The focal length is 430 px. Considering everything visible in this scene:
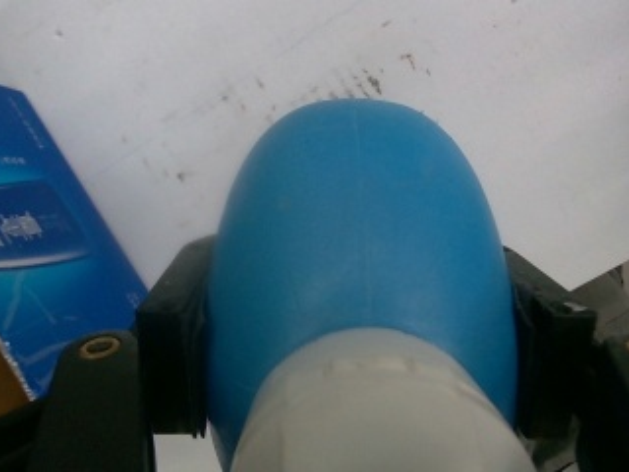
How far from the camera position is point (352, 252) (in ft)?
0.245

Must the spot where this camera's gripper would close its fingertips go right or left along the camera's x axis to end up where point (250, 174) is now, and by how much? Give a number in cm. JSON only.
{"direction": "left", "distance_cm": 1.9}

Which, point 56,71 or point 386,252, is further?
point 56,71

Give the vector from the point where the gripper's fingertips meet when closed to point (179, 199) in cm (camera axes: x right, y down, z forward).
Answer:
(-12.3, -3.9, 25.3)

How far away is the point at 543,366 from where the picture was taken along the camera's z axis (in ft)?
0.249

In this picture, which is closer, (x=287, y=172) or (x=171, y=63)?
(x=287, y=172)

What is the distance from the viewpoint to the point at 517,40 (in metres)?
0.349

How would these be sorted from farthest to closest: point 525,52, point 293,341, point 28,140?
point 525,52, point 28,140, point 293,341

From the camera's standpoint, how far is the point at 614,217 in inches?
14.60

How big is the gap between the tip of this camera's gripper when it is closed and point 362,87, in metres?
0.275

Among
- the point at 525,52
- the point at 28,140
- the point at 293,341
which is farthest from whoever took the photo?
the point at 525,52

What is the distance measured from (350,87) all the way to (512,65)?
5.20 inches

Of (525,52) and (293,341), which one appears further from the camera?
(525,52)

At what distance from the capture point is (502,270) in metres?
0.087

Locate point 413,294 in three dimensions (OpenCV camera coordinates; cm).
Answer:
(1.7, 1.0, 7.3)

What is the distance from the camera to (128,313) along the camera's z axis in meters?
0.329

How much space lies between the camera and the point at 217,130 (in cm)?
35.8

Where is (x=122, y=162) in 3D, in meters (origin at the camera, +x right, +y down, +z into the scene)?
(-0.166, -0.064, 0.362)

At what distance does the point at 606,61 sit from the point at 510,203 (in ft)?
0.441

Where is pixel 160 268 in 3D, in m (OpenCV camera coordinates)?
(-0.138, 0.029, 0.375)

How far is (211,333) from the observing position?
0.080m

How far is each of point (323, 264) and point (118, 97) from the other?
34.8cm

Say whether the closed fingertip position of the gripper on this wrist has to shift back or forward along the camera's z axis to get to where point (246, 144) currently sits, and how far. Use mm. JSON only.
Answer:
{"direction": "forward", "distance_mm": 246}

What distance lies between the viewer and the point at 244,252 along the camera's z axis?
0.264 feet

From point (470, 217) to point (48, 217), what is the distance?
1.002 feet

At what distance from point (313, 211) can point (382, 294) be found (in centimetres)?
2.0
